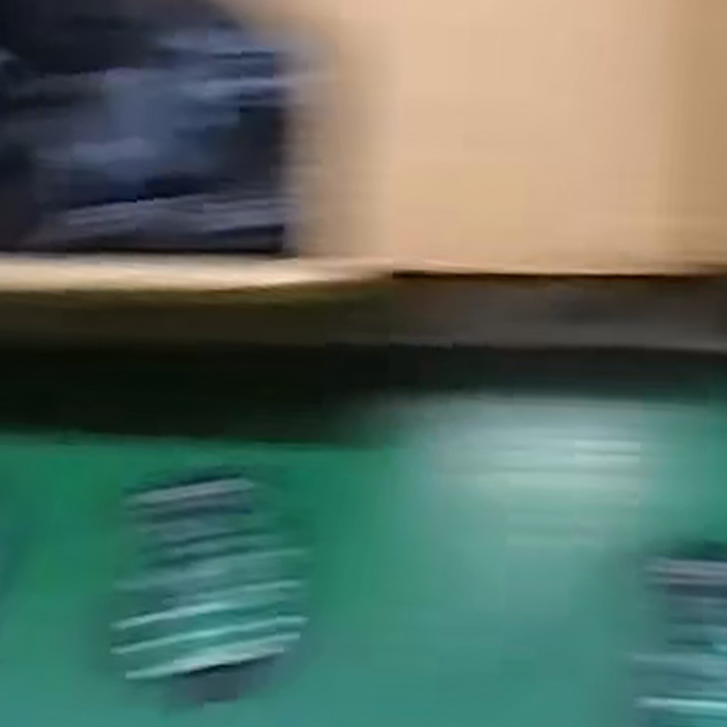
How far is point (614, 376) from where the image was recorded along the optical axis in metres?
0.80

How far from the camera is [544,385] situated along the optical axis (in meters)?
0.80

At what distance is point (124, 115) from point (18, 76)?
8.4 centimetres

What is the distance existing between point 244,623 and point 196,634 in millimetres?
22

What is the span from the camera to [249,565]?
1.865 ft

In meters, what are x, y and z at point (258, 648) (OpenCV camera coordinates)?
(-0.046, 0.126, 0.540)

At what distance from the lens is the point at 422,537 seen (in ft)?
2.55

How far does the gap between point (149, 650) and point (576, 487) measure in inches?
13.28

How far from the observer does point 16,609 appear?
1.798 ft

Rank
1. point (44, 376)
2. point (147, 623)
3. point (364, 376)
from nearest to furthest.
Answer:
point (147, 623), point (44, 376), point (364, 376)

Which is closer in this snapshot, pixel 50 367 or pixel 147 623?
pixel 147 623

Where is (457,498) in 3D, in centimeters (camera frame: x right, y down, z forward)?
(6.1, 8.7, 78.5)

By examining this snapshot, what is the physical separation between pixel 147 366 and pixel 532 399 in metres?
0.25

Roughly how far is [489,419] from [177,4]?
0.33m

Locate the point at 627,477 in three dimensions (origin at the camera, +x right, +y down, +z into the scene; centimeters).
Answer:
(17.0, 7.3, 77.9)

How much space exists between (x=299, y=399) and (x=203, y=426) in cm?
6.4

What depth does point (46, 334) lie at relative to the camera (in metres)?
0.72

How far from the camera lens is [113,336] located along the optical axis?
2.421 feet

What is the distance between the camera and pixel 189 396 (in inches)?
30.16

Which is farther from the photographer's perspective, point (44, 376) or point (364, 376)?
point (364, 376)

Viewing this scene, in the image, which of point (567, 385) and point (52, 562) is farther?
point (567, 385)

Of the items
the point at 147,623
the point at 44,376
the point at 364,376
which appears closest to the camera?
the point at 147,623

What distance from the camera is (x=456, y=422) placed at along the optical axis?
80.0 centimetres
